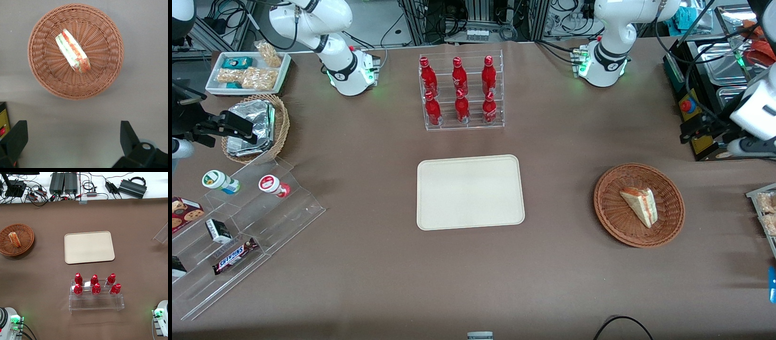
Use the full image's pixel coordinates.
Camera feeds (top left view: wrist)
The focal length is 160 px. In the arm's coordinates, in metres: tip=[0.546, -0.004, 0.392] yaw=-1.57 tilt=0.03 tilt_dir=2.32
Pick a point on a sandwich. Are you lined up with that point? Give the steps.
Sandwich: at (73, 51)
Spot straight below the gripper: (84, 70)
Gap right in the picture: about -0.030 m
Gap up in the picture: about 0.057 m
Picture right, in the arm's axes = (cos(yaw), sin(yaw)) = (cos(-1.57), sin(-1.57)) = (0.001, -1.000)
Picture up, in the arm's axes = (-sin(yaw), cos(yaw)) = (1.000, 0.001)
Move = gap right * picture right + gap up * picture up = -0.030 * (0.001, -1.000) + 0.057 * (1.000, 0.001) = (0.057, 0.030) m
New position = tip + move = (0.546, -0.004) + (0.057, 0.030) = (0.603, 0.026) m
Distance to move = sqrt(0.057^2 + 0.030^2) = 0.064 m
Lined up (within 0.02 m)? 0.064 >= 0.02, so no
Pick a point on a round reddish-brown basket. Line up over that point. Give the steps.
Round reddish-brown basket: at (43, 78)
Spot straight below the gripper: (84, 70)
Gap right in the picture: about -0.134 m
Gap up in the picture: about -0.031 m
Picture right, in the arm's axes = (cos(yaw), sin(yaw)) = (cos(-1.57), sin(-1.57)) = (0.001, -1.000)
Picture up, in the arm's axes = (-sin(yaw), cos(yaw)) = (1.000, 0.001)
Move = gap right * picture right + gap up * picture up = -0.134 * (0.001, -1.000) + (-0.031) * (1.000, 0.001) = (-0.031, 0.134) m
New position = tip + move = (0.546, -0.004) + (-0.031, 0.134) = (0.515, 0.130) m
Distance to move = sqrt((-0.031)^2 + 0.134^2) = 0.138 m
Lined up already (within 0.02 m)? 0.138 >= 0.02, so no
